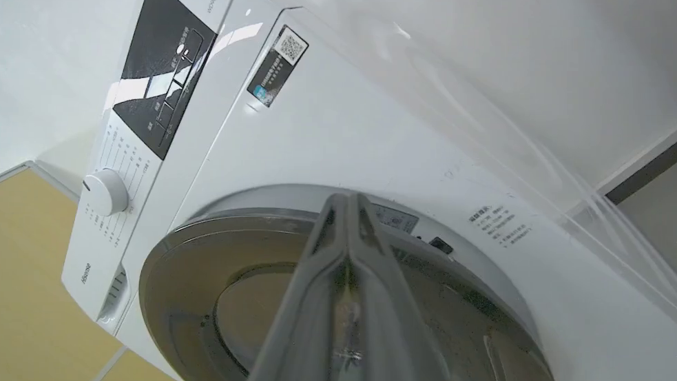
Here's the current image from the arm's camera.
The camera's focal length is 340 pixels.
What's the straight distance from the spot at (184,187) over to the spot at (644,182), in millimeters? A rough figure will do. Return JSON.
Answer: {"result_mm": 915}
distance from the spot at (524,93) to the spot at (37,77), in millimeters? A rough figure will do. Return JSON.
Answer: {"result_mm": 1184}
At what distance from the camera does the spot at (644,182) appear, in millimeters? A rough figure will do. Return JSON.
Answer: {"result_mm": 724}
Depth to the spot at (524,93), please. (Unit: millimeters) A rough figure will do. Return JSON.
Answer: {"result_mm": 697}
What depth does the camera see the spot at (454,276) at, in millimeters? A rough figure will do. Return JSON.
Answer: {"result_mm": 261}
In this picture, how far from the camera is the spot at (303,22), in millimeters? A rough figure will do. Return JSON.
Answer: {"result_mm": 256}
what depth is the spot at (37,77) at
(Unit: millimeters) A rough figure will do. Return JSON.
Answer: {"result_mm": 849}
